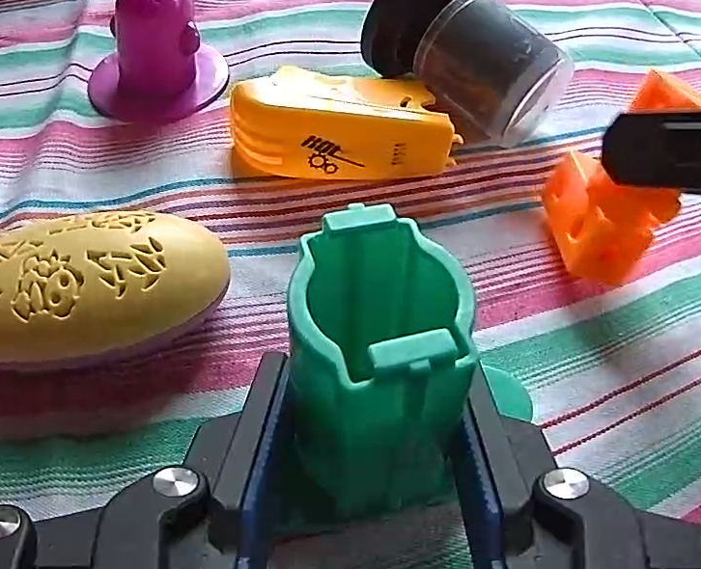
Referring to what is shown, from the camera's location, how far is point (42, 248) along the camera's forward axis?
0.406 ft

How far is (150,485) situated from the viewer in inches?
3.03

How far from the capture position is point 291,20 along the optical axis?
24.4 cm

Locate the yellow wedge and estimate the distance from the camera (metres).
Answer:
(339,132), 0.172 metres

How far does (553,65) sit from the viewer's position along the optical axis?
0.181 m

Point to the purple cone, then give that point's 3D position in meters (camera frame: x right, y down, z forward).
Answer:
(156, 59), at (-0.070, -0.079, 0.194)

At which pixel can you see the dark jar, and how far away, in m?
(467, 48), 0.184 m

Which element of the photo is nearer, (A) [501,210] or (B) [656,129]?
(B) [656,129]

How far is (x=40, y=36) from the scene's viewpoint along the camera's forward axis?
22.5cm

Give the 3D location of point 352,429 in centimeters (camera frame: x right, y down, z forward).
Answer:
(0.0, 2.2, 8.9)

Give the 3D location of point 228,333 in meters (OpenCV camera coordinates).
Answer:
(-0.030, 0.012, 0.146)

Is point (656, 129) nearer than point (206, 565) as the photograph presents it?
No

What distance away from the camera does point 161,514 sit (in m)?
0.071

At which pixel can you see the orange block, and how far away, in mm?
[608,213], 148 mm

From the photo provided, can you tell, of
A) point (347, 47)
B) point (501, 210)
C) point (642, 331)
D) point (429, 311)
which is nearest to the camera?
point (429, 311)

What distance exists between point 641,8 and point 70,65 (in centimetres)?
32.0

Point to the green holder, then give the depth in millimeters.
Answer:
[376, 320], 112 millimeters

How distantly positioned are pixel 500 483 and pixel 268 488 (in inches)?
1.35

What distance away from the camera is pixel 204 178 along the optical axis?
17.8 centimetres

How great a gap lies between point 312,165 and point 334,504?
0.104m

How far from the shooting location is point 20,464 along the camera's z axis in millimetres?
115

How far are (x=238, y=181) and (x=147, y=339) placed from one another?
0.233ft
